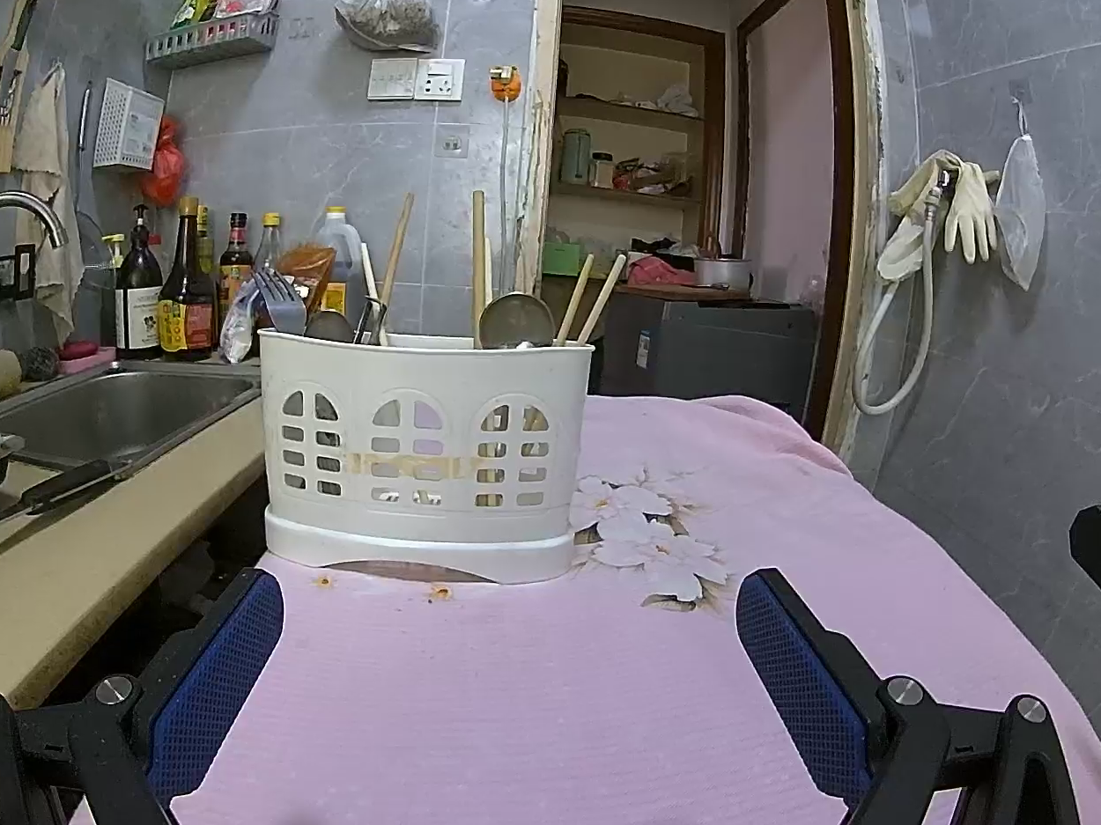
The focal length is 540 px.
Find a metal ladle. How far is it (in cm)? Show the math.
Position in the image: (515, 324)
Opposite edges: (477, 322), (552, 317)
Span in the image = sqrt((552 - 477)^2 + (322 - 317)^2) = 75 px
Actual span ≈ 4.3 cm
Depth = focal length * actual span / span in the image = 540 * 4.3 / 75 = 31.0 cm
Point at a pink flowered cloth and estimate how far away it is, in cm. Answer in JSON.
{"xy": [502, 707], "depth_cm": 19.6}
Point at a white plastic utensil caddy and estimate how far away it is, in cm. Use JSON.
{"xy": [424, 447], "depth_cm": 26.8}
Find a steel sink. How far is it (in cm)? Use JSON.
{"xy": [132, 412], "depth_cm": 69.2}
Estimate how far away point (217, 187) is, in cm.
87.5
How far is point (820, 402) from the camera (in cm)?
108.1
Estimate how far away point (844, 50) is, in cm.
83.8
